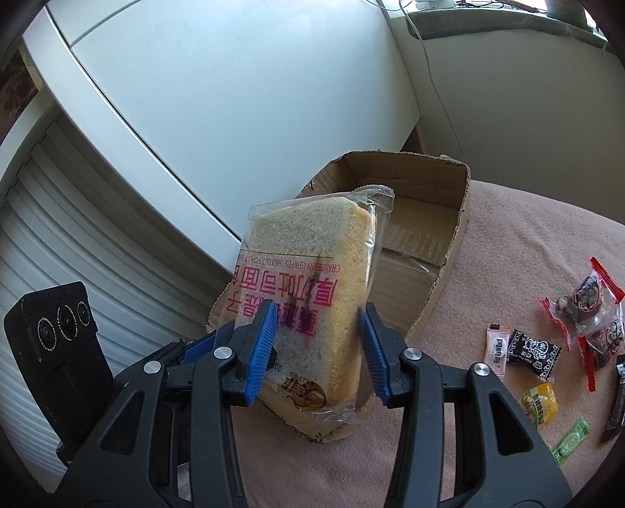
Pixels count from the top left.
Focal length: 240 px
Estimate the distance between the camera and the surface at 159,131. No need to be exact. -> 7 in
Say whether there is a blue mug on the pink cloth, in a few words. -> No, there isn't.
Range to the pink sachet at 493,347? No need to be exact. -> 5 in
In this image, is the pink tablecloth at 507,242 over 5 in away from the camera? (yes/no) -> Yes
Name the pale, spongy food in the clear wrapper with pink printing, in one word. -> Bread
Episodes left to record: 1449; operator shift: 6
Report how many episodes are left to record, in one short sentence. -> There are 1449 episodes left to record.
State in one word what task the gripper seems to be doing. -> Packing
